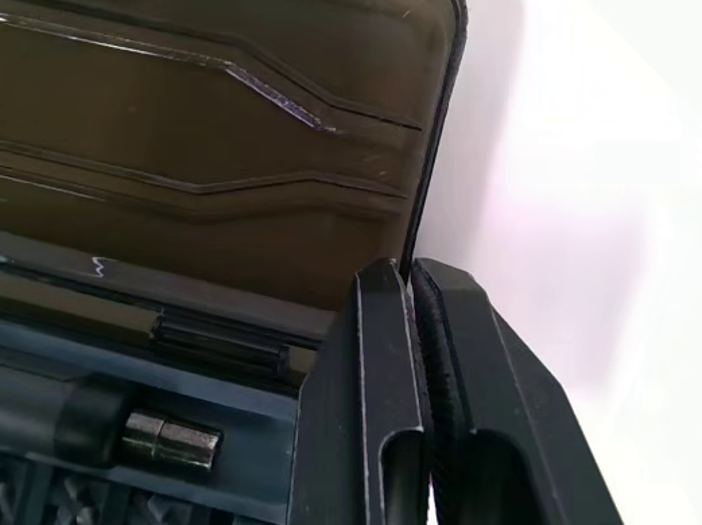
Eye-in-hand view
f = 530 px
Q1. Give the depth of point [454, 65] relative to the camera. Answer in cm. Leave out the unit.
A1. 10.5

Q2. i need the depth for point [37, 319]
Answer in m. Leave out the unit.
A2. 0.104

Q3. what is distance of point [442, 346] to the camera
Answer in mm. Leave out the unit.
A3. 68

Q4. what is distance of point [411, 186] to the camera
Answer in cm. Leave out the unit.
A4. 10.6

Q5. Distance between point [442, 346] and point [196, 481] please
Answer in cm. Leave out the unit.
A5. 6.0

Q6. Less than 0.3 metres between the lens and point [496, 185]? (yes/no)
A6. Yes.

